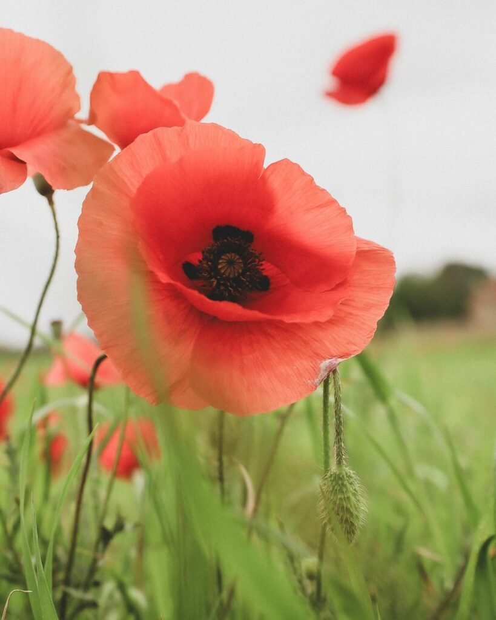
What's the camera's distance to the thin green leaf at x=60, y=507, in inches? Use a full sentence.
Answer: The estimated depth of the thin green leaf at x=60, y=507 from the camera is 8.7in.
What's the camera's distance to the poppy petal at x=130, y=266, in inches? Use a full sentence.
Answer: The estimated depth of the poppy petal at x=130, y=266 from the camera is 8.3in.
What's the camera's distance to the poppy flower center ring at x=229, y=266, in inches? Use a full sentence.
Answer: The estimated depth of the poppy flower center ring at x=229, y=266 from the camera is 9.5in.
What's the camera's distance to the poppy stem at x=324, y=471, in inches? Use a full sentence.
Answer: The estimated depth of the poppy stem at x=324, y=471 from the camera is 8.5in.
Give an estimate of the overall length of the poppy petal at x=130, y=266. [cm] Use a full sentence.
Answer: The longest side of the poppy petal at x=130, y=266 is approximately 5.5cm.
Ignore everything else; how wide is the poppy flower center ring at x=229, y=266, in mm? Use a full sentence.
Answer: The span of the poppy flower center ring at x=229, y=266 from edge to edge is 18mm.
